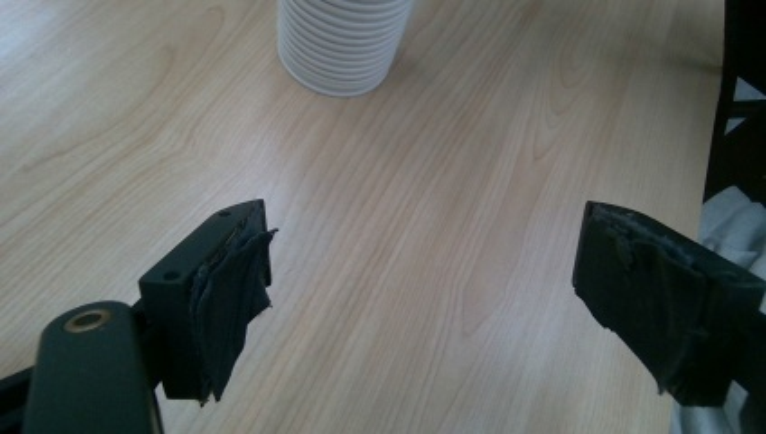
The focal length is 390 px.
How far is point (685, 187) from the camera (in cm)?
28.4
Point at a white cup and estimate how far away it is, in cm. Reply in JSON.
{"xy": [338, 35], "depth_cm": 19.7}
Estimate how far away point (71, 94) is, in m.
0.20
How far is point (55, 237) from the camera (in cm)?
17.6
